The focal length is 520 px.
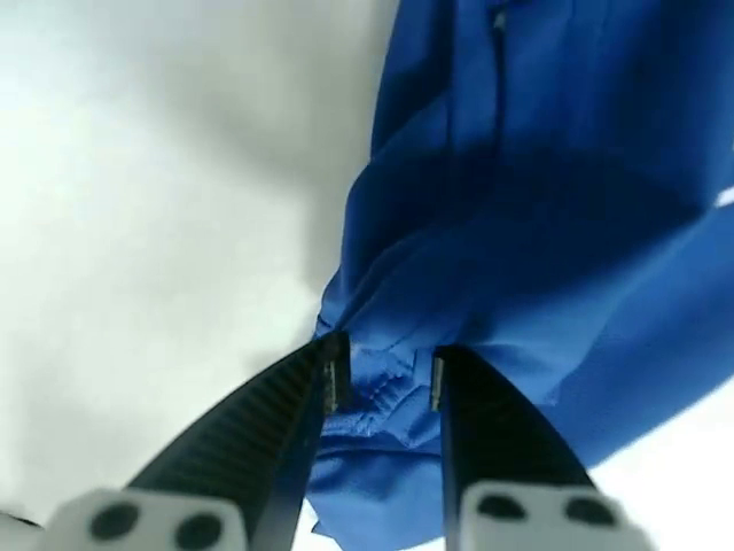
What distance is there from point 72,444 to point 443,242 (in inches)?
6.63

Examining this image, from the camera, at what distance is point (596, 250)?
127 millimetres

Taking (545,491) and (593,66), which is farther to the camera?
(593,66)

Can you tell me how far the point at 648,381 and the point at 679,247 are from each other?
0.140 feet

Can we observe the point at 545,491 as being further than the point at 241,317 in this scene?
No

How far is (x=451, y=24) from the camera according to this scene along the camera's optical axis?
12.4 centimetres

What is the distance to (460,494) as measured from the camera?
0.263 ft

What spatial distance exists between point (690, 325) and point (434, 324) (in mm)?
71

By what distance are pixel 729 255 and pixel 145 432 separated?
0.658ft

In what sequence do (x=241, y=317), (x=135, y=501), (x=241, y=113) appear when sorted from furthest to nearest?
(x=241, y=317)
(x=241, y=113)
(x=135, y=501)

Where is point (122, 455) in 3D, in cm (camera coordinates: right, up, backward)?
(-9.4, -7.3, -20.6)

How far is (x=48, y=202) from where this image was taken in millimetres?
156

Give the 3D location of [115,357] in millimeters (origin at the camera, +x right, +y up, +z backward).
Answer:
(-86, -31, -183)

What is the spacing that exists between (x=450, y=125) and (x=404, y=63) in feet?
0.065

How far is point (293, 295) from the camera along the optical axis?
17.1 cm

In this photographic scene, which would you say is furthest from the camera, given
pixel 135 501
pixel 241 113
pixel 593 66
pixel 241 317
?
pixel 241 317

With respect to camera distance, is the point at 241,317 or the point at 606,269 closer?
the point at 606,269

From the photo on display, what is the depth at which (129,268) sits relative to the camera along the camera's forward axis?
166 millimetres

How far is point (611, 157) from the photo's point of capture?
12.5cm

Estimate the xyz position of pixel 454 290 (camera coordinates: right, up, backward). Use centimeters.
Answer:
(2.4, -0.6, -13.2)

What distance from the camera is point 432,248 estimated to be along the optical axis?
0.132 meters

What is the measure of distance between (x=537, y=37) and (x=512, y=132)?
0.021m

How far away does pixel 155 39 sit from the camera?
135mm
